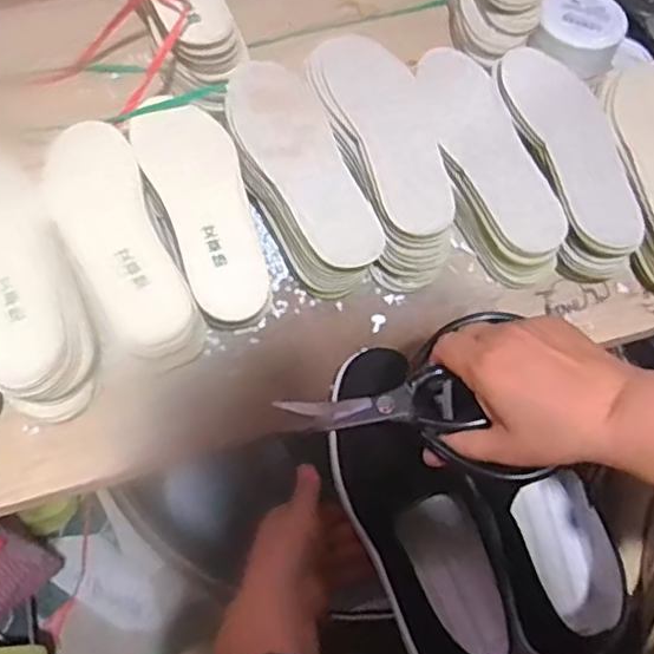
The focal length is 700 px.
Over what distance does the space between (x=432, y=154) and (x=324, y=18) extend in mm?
299

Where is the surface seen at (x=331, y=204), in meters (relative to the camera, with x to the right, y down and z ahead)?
(0.004, -0.107, 0.609)

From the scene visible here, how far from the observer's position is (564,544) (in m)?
0.564

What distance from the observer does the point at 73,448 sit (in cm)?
58.9

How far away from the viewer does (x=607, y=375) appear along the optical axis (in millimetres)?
383

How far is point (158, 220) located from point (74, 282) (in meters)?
0.089

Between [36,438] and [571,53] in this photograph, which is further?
[571,53]

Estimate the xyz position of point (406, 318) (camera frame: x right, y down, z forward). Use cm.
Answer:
(7.5, -0.8, 65.5)

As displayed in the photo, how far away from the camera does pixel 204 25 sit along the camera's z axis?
2.262ft

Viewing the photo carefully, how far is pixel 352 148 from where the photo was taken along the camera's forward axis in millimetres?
641

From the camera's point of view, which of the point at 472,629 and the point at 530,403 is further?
the point at 472,629

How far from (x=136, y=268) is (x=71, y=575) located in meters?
0.716

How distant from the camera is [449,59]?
735 mm

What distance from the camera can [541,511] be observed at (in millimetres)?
574

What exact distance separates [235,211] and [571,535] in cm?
39.4

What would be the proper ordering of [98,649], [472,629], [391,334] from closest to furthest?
[472,629] < [391,334] < [98,649]

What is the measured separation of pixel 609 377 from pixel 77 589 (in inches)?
38.48

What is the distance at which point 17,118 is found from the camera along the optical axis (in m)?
0.767

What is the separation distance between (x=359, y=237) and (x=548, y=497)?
27.0 cm

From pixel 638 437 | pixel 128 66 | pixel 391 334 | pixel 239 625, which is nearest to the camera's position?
pixel 638 437

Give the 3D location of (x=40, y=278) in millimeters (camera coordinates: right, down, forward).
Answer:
(-231, -40, 568)

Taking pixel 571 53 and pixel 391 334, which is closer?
pixel 391 334

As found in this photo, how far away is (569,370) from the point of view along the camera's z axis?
394 mm
